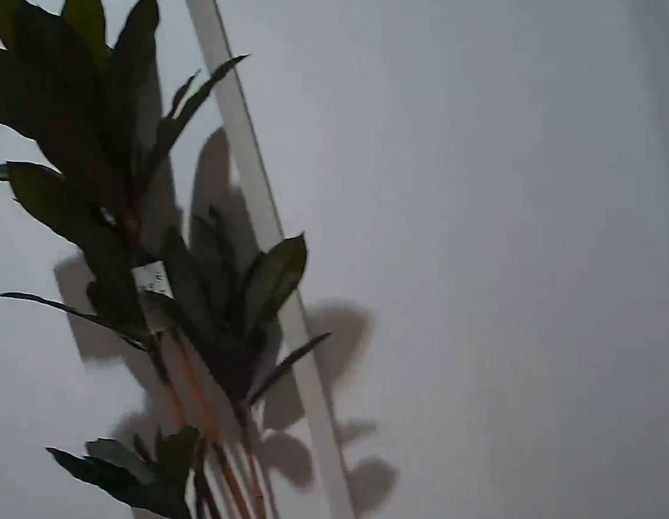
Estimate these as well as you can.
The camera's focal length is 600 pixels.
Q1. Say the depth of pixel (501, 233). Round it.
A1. 4 feet

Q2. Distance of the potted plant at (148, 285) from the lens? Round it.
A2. 4 feet

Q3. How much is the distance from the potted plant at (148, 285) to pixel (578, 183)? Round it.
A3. 3 feet

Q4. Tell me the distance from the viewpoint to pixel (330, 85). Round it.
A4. 4 feet

